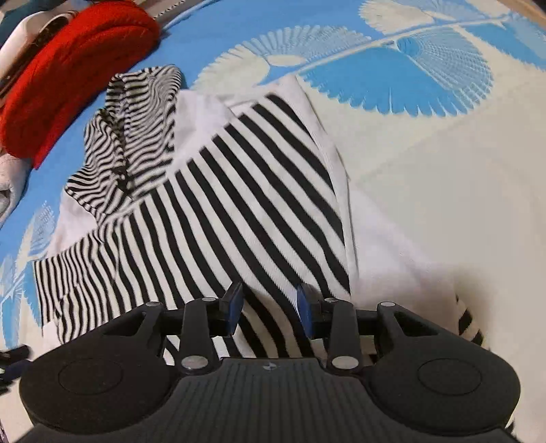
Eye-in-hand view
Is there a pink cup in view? no
Tell me how far into the scene the folded striped sleeve at column 273, row 212 sits, measured from the camera. (in metres) Just the number. If it isn't there, say "unknown". 0.179
Which one is deeper in the image, point column 119, row 304 or point column 195, row 19? point column 195, row 19
